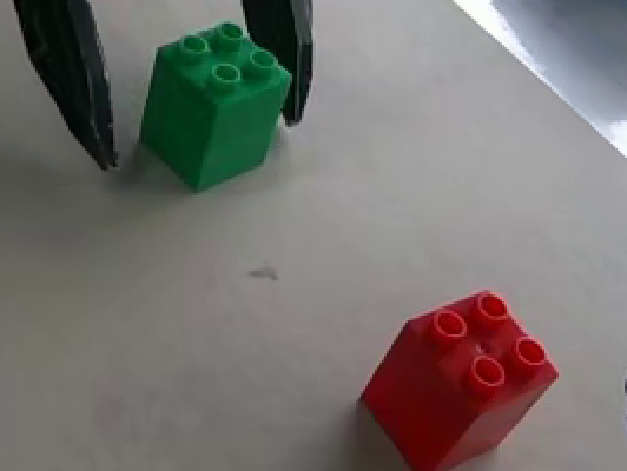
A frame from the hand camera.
nearer item, the point at (121, 97) vs the point at (180, 272) ... point at (180, 272)
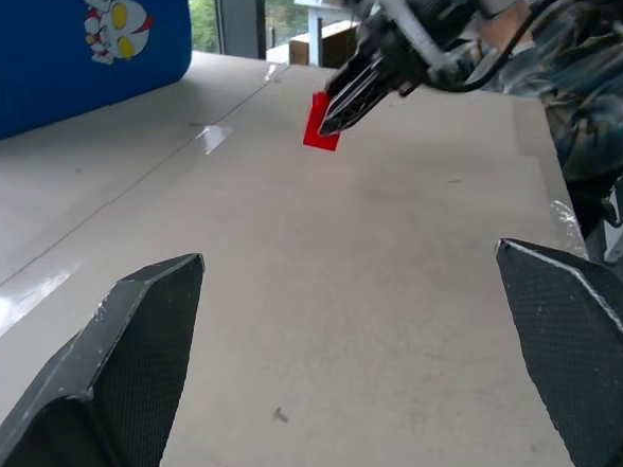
nearer item, the point at (231, 247) vs the point at (620, 323) ... point at (620, 323)
